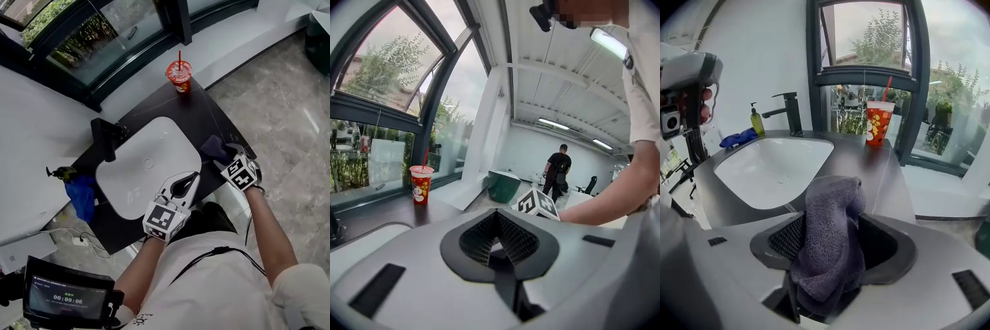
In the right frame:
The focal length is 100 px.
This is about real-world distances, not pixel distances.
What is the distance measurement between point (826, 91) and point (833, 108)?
0.551 ft

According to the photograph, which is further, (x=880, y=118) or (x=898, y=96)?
(x=898, y=96)

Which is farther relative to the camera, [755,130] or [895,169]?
[755,130]

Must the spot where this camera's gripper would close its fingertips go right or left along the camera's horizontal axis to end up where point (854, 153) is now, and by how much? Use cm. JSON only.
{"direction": "right", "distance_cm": 8.7}

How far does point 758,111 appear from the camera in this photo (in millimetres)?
630

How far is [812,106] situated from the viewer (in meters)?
0.70

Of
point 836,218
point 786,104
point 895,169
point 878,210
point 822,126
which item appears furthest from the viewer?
point 822,126

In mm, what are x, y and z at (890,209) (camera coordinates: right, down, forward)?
(106, 72, 131)

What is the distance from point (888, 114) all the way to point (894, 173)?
16.9 cm

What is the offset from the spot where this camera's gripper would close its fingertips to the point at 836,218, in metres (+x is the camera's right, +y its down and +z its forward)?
(0.013, -0.003, -0.019)

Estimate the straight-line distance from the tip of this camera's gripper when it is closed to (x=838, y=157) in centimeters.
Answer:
17.1

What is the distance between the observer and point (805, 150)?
1.147ft

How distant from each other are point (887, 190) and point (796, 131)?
414 millimetres

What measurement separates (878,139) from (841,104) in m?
0.65

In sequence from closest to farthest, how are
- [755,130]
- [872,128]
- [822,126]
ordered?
[872,128], [755,130], [822,126]

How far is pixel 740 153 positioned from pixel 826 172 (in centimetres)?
41.4

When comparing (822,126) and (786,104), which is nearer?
(786,104)

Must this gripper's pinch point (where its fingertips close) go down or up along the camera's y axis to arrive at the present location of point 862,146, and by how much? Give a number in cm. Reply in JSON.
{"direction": "up", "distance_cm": 11.4}

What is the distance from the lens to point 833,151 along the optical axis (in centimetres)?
28.0

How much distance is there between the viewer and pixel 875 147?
29.2cm

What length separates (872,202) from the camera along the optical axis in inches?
5.71

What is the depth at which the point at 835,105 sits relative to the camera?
30.99 inches

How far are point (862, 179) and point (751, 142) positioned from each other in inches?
20.67

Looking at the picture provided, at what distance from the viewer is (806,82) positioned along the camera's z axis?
0.57 metres

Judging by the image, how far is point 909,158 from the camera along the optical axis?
0.70 metres

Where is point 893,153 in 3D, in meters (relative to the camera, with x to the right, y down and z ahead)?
(0.210, -0.035, 0.259)

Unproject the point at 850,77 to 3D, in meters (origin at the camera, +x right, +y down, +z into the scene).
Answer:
(0.168, -0.617, 0.540)
